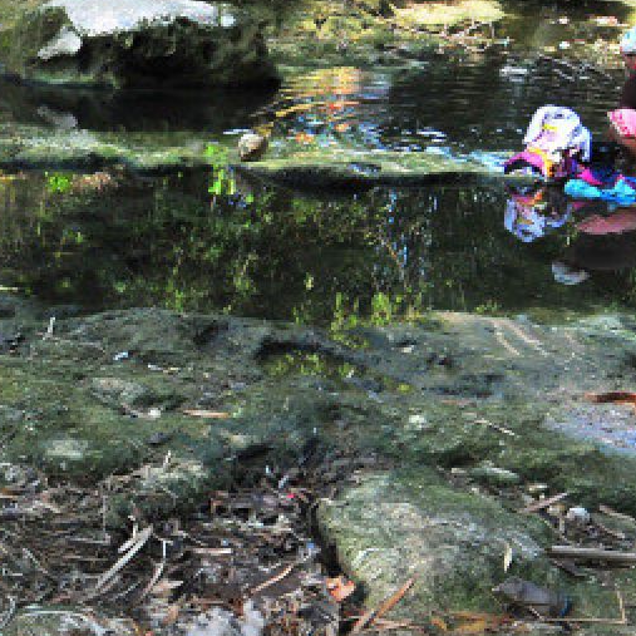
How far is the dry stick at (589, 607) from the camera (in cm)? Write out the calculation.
Edges: (550, 612), (628, 612)
Actual size: about 18.6 cm
Size in the image = 628 - 550 = 78 px
Focal length: about 900 px
Depth = focal length * actual size / size in the image = 900 * 18.6 / 78 = 214.6 cm
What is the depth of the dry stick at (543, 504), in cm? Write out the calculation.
Edges: (521, 512), (568, 493)
Actual size: about 15.0 cm
Size in the image = sqrt((568 - 521)^2 + (512 - 493)^2) = 51 px
Depth = focal length * actual size / size in the image = 900 * 15.0 / 51 = 264.7 cm
